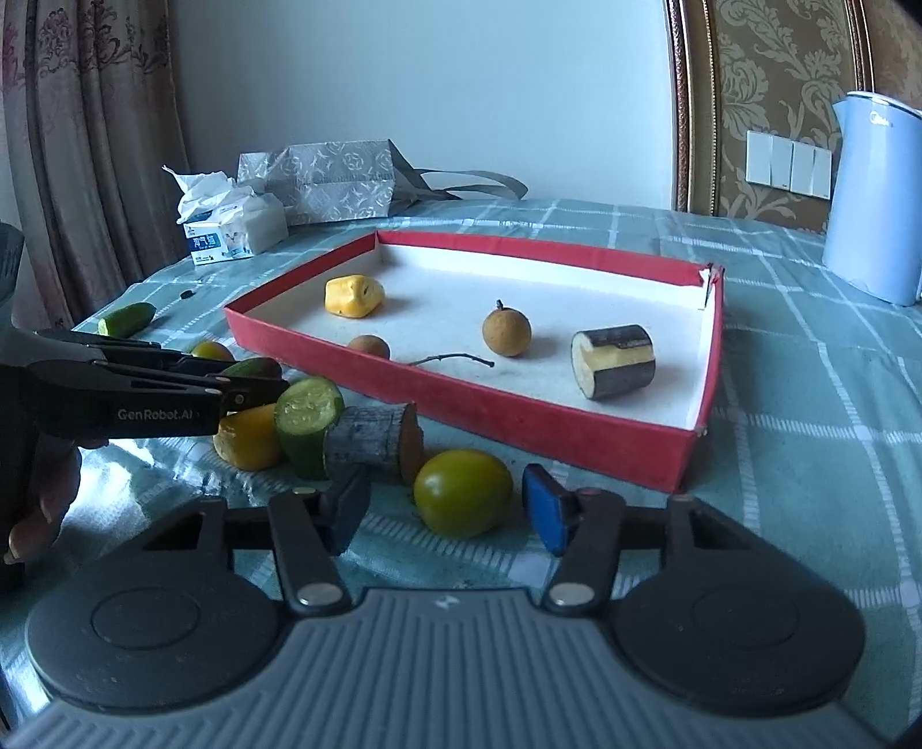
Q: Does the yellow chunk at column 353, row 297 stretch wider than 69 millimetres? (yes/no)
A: No
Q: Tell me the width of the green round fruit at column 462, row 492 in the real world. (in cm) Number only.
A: 3.5
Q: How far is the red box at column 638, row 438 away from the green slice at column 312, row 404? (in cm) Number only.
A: 13.5
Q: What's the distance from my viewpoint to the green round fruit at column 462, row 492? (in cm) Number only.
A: 14.1
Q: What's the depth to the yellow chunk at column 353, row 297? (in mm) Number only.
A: 303
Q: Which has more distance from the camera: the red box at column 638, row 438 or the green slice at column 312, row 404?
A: green slice
